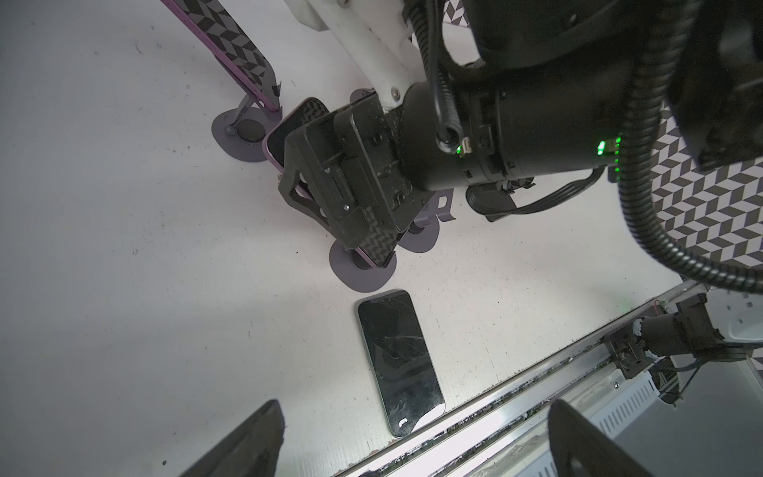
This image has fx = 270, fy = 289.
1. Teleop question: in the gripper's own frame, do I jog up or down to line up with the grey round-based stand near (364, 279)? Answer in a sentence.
Move down.
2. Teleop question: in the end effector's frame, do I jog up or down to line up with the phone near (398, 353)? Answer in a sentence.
It's down in the gripper's frame.
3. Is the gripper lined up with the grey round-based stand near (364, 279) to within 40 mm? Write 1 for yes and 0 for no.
0
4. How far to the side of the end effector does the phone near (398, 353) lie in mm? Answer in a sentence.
It's 7 mm left.
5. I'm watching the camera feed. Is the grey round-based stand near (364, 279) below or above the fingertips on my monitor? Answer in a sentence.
In the picture, the grey round-based stand near (364, 279) is above the fingertips.
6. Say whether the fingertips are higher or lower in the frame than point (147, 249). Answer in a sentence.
The fingertips are lower in the frame.
